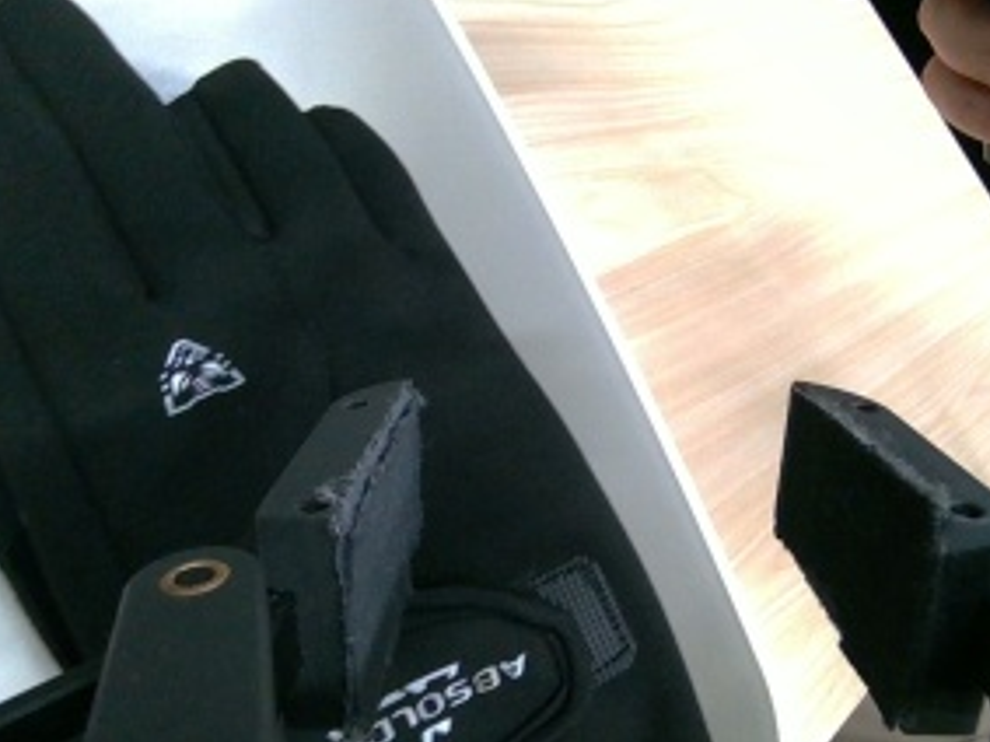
Input: If the camera pans left, does the glove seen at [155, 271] leave the frame earlier or later than whatever is at the centre right now?
Output: later
Input: Measured horizontally, which side edge of the photo is a shorter distance from the white logo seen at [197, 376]: right or left?
Output: left
Input: If the right half of the photo were blacked out, could you still see the white logo?
Output: yes
